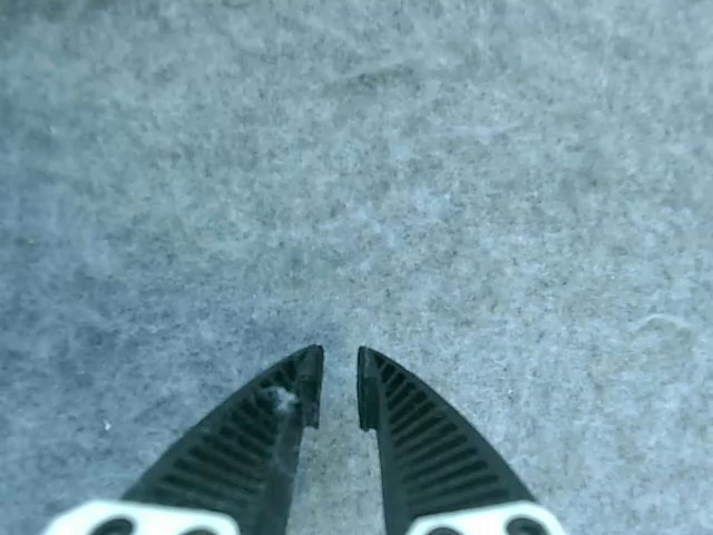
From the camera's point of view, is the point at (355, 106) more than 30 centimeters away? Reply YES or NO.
NO
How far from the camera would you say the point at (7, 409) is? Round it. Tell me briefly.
Looks like 14 centimeters.
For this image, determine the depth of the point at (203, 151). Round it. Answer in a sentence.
The point at (203, 151) sits about 16 centimeters away.
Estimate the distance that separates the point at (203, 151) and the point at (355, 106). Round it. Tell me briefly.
Around 5 centimeters, point to point.
